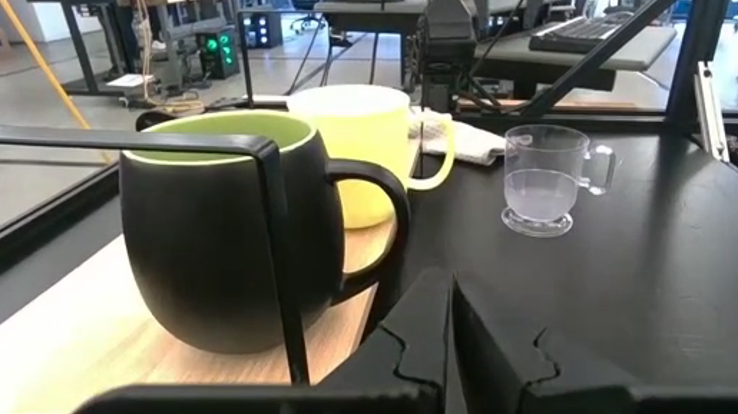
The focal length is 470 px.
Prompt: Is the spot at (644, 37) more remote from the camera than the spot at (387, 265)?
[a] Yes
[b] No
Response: a

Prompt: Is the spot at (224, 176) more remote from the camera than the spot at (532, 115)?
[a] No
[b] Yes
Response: a

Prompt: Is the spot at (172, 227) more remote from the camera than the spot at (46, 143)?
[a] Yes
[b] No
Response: a

